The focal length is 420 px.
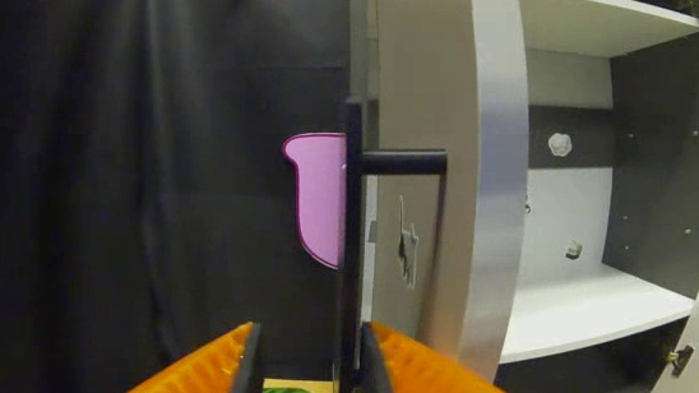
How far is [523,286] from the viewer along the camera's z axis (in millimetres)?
646

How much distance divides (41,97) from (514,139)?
21.74 inches

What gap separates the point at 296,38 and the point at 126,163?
0.422 meters

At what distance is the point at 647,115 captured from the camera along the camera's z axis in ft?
1.772

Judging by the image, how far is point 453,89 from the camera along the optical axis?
126 mm

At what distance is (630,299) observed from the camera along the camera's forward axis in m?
0.504

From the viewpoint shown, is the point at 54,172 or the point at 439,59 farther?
the point at 54,172

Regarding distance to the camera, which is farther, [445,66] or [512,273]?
[445,66]

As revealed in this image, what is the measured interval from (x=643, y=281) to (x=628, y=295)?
0.083 metres

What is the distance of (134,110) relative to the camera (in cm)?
69.4

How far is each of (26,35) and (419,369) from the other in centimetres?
55.1

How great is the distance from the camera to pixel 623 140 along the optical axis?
625 mm

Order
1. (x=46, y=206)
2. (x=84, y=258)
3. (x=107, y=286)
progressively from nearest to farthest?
(x=46, y=206), (x=84, y=258), (x=107, y=286)

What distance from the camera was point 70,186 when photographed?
50.3 cm

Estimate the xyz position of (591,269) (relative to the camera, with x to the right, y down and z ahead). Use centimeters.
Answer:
(46.5, 17.2, 67.9)

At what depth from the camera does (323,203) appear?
76.4cm

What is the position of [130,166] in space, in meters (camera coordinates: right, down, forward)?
(-0.414, -0.056, 0.694)

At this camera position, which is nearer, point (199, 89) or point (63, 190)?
point (63, 190)

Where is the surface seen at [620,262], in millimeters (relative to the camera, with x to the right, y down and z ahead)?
(511, 156, 641)

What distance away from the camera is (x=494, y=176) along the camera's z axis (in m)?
0.106

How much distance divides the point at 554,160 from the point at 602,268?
27.0 cm

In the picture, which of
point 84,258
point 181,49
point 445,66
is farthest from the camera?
point 181,49

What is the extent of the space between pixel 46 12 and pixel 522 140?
0.577 meters
